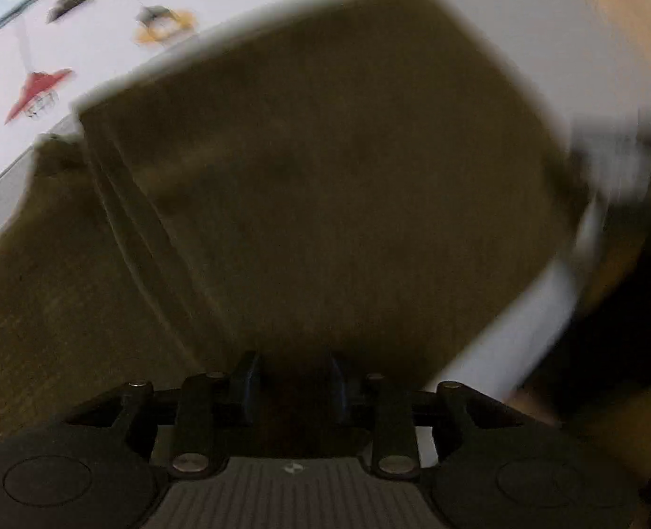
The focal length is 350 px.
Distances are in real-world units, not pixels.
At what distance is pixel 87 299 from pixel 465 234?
0.221m

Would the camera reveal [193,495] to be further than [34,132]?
No

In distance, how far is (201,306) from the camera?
0.166 meters

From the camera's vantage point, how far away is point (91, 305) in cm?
15.8

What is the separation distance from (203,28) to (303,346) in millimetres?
277

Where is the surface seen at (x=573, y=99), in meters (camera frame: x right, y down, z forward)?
(0.286, -0.188, 0.292)

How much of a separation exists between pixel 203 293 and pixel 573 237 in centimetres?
27.3

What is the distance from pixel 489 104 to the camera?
22.6 cm

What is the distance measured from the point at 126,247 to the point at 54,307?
5.7 centimetres

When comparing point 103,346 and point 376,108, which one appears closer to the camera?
point 103,346

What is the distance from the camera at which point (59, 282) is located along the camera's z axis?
155mm

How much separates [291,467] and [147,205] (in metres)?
0.156

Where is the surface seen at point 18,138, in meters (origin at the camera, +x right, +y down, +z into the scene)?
(-0.257, -0.112, 0.197)

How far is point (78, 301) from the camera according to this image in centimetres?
15.6

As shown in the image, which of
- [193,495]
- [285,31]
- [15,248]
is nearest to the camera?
[193,495]

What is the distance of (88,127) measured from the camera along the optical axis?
0.159 metres

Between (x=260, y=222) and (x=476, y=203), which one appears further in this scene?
(x=476, y=203)

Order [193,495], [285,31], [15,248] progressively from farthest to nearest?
1. [285,31]
2. [15,248]
3. [193,495]

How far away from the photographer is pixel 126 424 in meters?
0.065

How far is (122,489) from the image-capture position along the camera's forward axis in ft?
0.146

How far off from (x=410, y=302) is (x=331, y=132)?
106 millimetres

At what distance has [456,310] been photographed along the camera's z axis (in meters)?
0.193

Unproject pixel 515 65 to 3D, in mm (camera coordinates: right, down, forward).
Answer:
(203, -209, 286)
